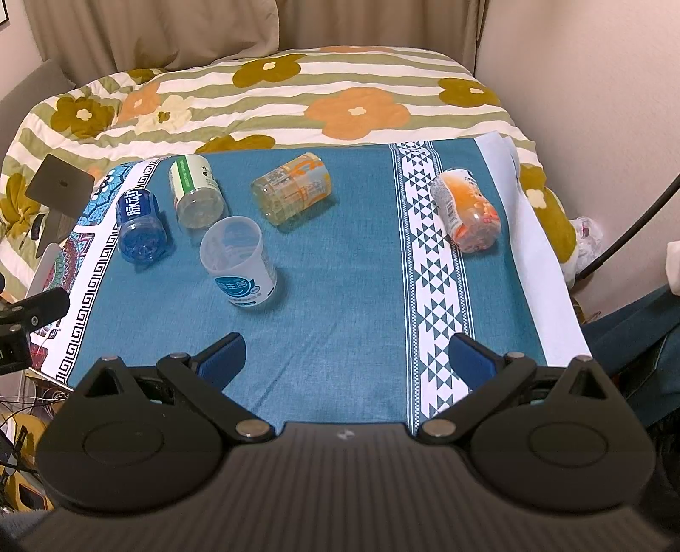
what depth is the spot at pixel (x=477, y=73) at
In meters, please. Roughly 1.192 m from the viewpoint.
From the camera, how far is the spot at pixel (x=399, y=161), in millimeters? Somewhere near 430 mm.
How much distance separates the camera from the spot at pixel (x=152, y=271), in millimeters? About 343 mm from the camera.
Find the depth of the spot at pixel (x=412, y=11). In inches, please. 42.4 in or so.
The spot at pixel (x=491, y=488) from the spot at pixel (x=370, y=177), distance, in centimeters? I get 40.4 cm.
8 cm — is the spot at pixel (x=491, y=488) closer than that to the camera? Yes
